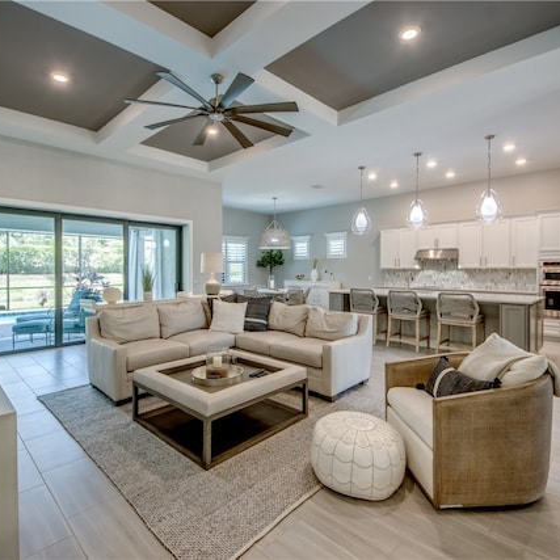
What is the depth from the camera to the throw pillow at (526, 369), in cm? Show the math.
Edges: (500, 380), (547, 360)
Actual size across the view: about 27.9 cm
Size in the image = sqrt((547 - 500)^2 + (380 - 360)^2) = 51 px
Focal length: about 350 px
Distance from the camera = focal length * actual size / size in the image = 350 * 27.9 / 51 = 191.5 cm
